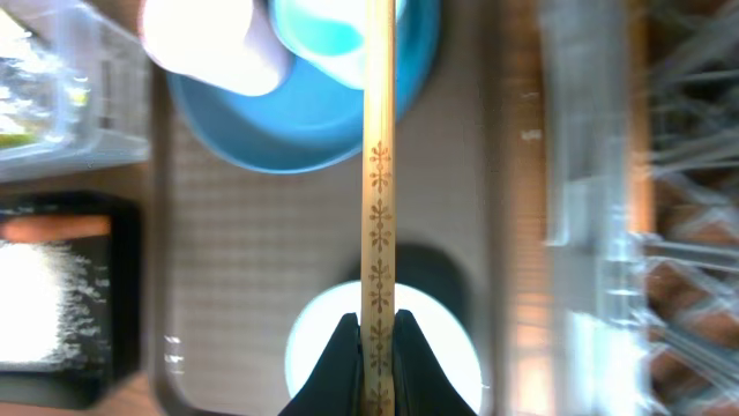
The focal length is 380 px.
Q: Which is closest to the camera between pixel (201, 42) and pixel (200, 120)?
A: Pixel (201, 42) is nearer the lens.
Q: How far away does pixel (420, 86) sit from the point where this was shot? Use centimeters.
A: Depth: 29.0 centimetres.
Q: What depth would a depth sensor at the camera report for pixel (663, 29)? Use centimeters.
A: Maybe 24.4 centimetres.
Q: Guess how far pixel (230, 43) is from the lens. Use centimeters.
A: That's 23.1 centimetres.
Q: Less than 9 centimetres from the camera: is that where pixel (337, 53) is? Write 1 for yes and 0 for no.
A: 0
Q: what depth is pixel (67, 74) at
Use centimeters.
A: 26.5 centimetres or so.
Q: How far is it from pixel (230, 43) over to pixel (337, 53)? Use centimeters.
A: Roughly 7.1 centimetres.
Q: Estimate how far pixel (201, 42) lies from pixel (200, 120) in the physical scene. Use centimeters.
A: That's roughly 6.4 centimetres.
